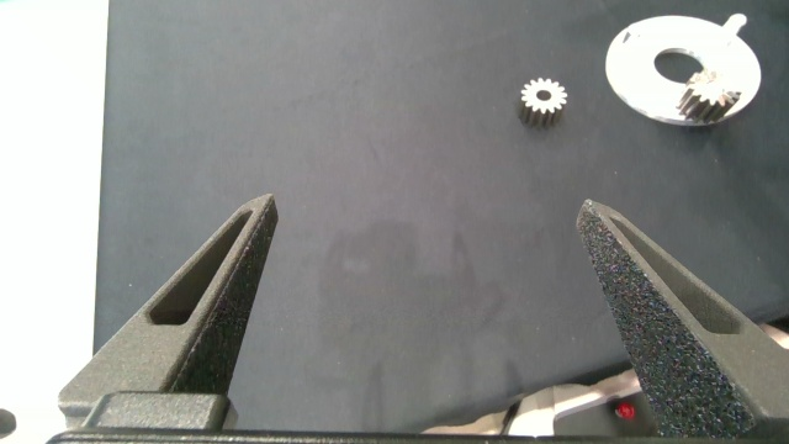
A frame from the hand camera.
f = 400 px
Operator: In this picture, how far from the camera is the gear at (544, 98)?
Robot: 15.5 in
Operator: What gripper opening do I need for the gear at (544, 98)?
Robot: 1.6 in
